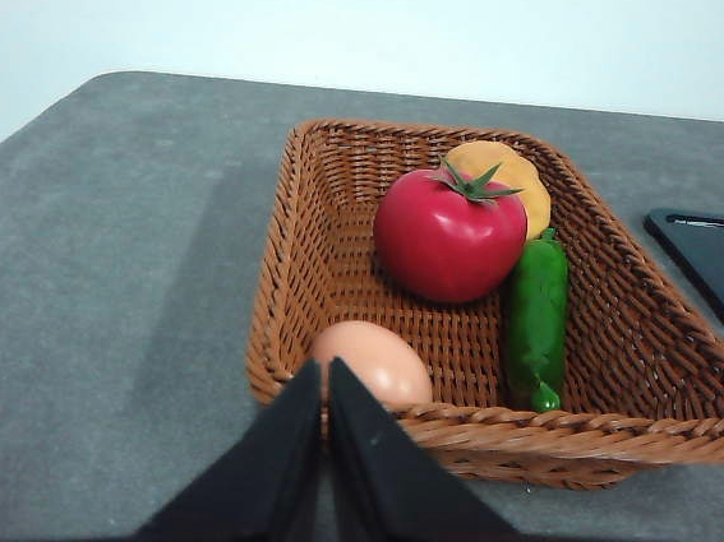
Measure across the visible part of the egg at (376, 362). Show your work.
Physical size ≈ 4.9 cm
Edge pixels: (311, 353), (425, 369)
Size in the image = √((425 - 311)² + (369 - 353)²) = 115 px
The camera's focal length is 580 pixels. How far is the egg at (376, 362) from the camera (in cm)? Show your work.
Depth = focal length × physical size / size in the image = 580 × 4.9 / 115 = 24.7 cm
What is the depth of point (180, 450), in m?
0.25
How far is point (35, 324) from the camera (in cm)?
31.3
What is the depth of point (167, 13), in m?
0.66
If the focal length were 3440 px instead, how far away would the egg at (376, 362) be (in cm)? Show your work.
Depth = focal length × physical size / size in the image = 3440 × 4.9 / 115 = 146.6 cm
